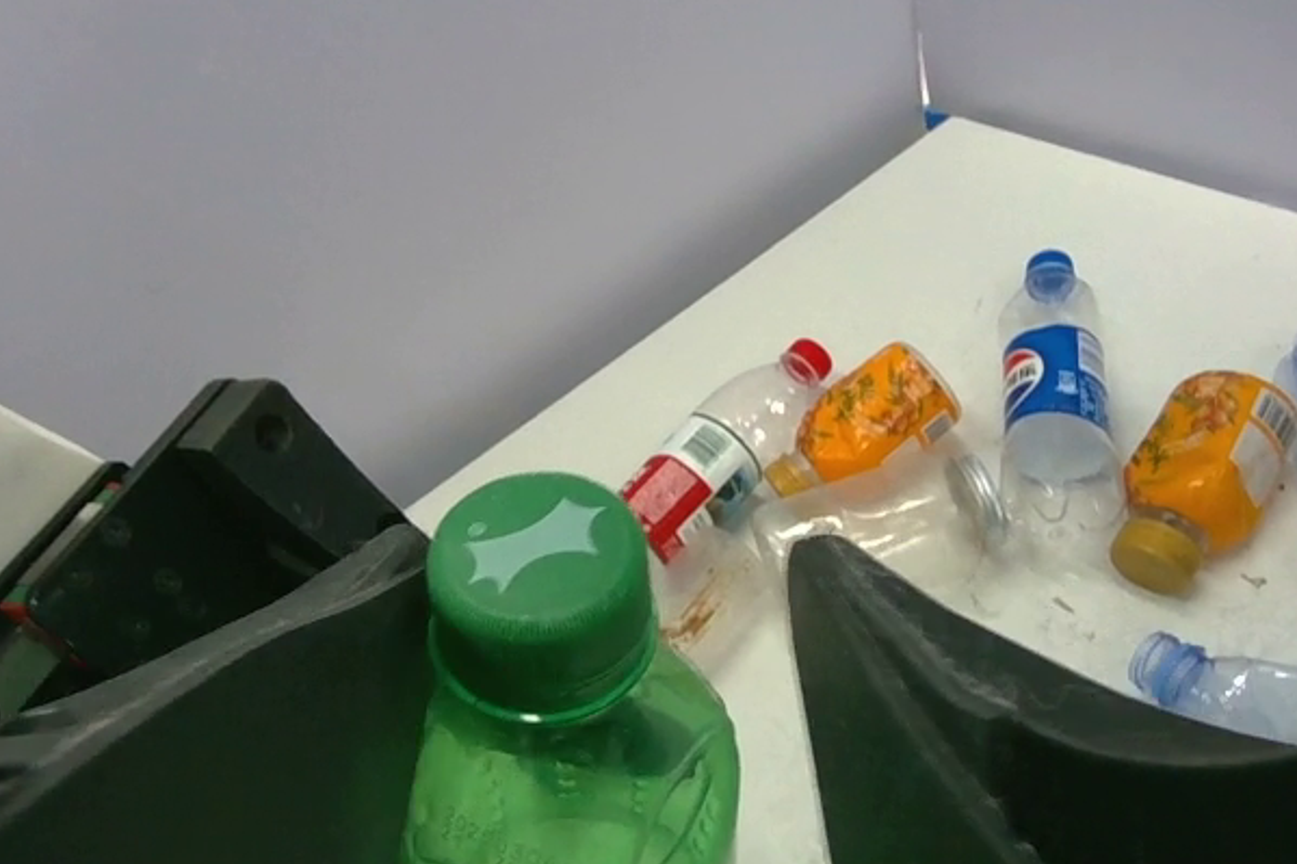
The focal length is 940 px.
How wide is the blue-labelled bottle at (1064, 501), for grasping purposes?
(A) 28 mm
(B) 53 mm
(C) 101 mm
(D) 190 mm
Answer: (B)
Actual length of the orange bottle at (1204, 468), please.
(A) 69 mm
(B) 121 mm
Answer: (B)
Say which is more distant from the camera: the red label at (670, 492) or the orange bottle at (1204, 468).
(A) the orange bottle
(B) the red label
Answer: (B)
